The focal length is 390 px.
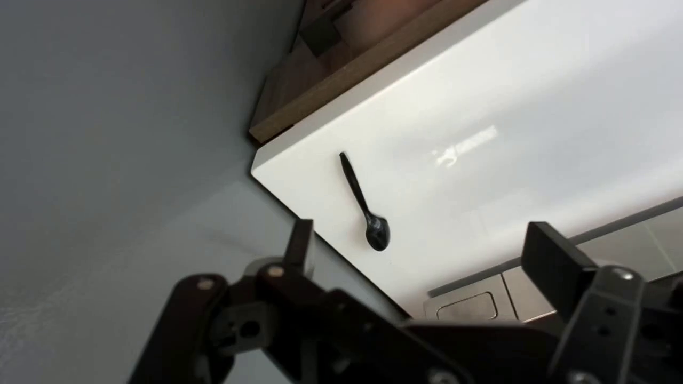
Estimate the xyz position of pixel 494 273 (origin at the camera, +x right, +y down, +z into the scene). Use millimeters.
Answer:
(175, 95, 459)

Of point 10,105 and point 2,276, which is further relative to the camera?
point 10,105

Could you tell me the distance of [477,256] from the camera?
45.0cm

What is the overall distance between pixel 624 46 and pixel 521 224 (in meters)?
0.190

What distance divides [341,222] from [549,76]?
23.2 centimetres

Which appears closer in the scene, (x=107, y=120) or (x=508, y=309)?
(x=107, y=120)

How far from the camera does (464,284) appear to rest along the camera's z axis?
47.4 centimetres

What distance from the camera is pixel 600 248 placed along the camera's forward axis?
1.248 ft

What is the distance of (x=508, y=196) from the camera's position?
1.277ft

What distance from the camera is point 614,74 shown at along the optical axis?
0.304 m

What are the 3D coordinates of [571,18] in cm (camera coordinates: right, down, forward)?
(16.0, -12.3, 27.6)

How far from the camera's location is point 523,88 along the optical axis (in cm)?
31.2

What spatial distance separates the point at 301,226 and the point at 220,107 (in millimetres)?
295

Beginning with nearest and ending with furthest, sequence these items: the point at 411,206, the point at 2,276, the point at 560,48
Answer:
1. the point at 2,276
2. the point at 560,48
3. the point at 411,206

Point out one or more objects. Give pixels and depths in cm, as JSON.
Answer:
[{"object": "black spoon", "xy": [363, 200], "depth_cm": 38.7}, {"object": "rectangular button", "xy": [469, 308], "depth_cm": 43.4}]

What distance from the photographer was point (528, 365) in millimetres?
83

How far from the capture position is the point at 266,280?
11.1 cm

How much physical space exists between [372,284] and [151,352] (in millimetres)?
436
